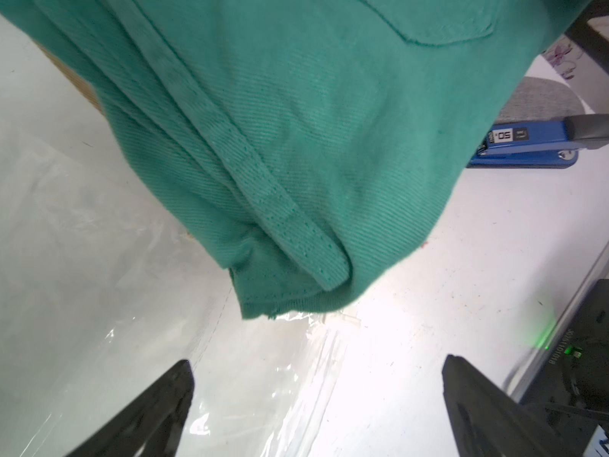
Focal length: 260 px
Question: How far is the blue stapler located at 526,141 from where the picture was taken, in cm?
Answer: Close to 24.5 centimetres.

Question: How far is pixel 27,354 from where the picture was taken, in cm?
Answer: Close to 22.0 centimetres.

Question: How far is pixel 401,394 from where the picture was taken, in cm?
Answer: Close to 24.0 centimetres.

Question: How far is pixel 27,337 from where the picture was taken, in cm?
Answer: Close to 22.1 centimetres.

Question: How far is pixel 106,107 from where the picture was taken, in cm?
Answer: Close to 10.8 centimetres.

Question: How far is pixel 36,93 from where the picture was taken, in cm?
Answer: Close to 25.1 centimetres.

